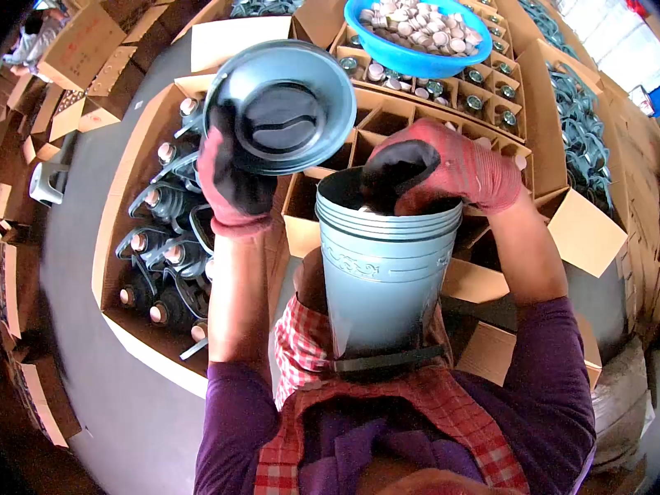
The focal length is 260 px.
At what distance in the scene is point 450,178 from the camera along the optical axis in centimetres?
17.4

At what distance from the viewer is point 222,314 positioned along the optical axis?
0.856 ft

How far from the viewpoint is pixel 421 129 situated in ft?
0.601

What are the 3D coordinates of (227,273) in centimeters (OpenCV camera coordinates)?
(-10.8, 2.7, 25.3)

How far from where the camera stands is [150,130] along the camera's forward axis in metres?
0.519

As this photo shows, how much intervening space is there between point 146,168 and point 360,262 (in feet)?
2.208

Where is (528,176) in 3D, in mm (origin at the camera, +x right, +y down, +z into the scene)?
(517, -188, 503)

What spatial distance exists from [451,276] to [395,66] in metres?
0.552

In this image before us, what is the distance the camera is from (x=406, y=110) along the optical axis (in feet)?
1.788

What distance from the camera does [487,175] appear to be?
0.576ft

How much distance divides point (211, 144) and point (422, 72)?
617 mm

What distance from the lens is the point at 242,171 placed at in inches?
8.40

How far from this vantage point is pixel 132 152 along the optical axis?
532 mm

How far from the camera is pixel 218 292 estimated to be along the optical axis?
263 mm

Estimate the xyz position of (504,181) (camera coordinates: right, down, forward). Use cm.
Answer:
(14.9, -5.7, 17.7)
